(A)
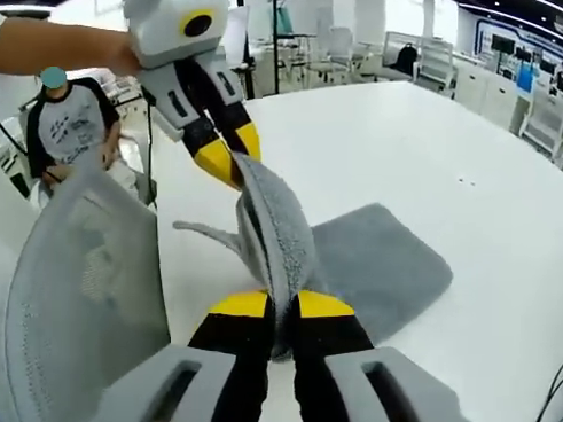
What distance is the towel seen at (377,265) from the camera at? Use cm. 32 cm
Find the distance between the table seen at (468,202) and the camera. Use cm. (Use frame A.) 38 cm
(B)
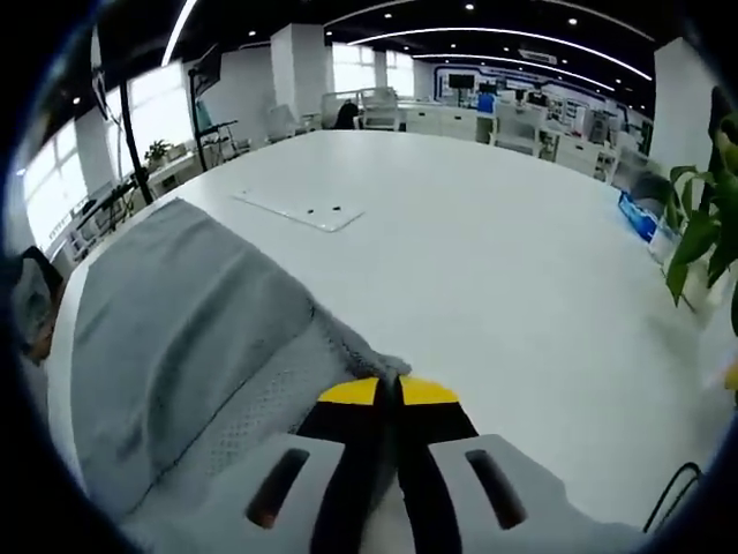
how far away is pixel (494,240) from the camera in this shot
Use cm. 23 cm
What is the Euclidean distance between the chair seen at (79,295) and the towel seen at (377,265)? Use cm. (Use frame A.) 38 cm
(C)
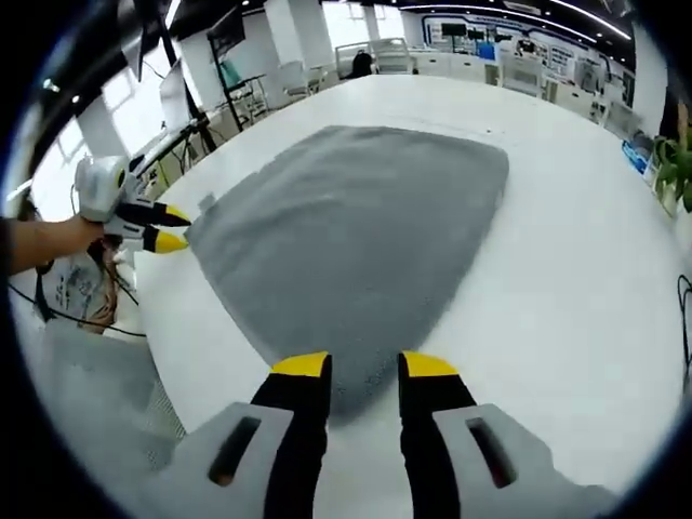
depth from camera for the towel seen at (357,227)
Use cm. 23 cm
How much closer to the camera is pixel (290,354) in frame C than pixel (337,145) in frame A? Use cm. 39 cm
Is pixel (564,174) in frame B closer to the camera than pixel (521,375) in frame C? no
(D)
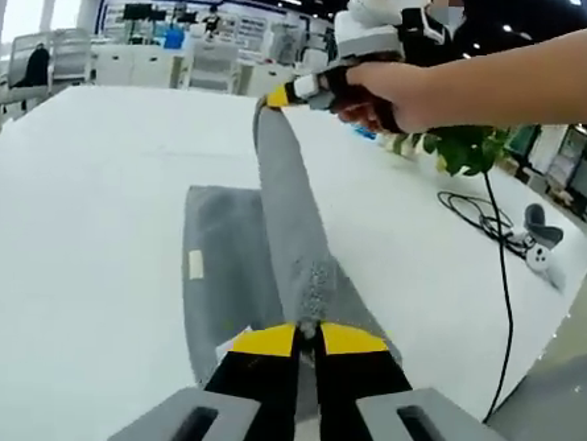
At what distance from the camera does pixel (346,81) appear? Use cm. 27 cm
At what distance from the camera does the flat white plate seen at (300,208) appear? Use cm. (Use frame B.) 31 cm
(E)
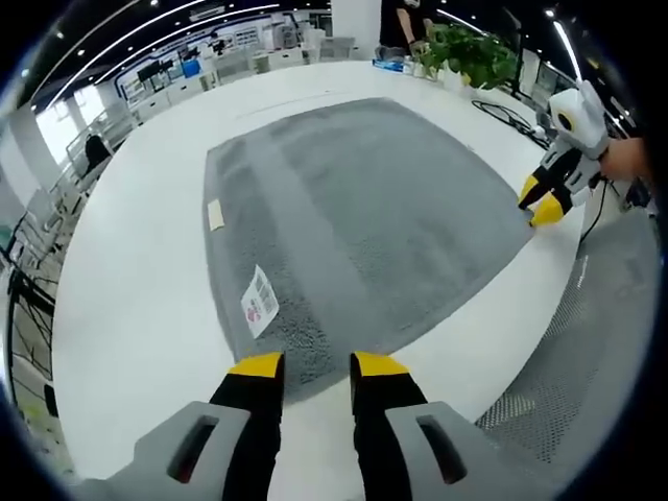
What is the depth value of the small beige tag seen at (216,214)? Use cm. 21 cm
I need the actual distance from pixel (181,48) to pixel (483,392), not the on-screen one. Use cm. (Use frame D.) 358 cm
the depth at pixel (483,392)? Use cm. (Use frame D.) 22 cm
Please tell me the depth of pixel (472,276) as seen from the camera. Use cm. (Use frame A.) 27 cm
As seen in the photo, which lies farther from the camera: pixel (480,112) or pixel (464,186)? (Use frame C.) pixel (480,112)
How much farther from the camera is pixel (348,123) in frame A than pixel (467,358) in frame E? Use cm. 52 cm
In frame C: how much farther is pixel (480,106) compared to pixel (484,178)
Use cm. 18 cm
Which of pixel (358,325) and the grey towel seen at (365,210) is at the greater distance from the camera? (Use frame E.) the grey towel seen at (365,210)
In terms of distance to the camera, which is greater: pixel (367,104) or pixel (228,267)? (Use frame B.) pixel (367,104)
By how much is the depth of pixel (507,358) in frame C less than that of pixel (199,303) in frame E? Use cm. 3 cm
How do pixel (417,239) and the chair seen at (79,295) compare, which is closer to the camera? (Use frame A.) the chair seen at (79,295)
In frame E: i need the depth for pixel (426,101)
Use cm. 41 cm
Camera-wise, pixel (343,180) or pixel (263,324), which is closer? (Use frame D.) pixel (263,324)
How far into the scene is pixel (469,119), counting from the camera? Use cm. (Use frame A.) 68 cm
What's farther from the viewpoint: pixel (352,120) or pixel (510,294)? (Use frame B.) pixel (352,120)
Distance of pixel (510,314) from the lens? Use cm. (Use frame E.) 14 cm
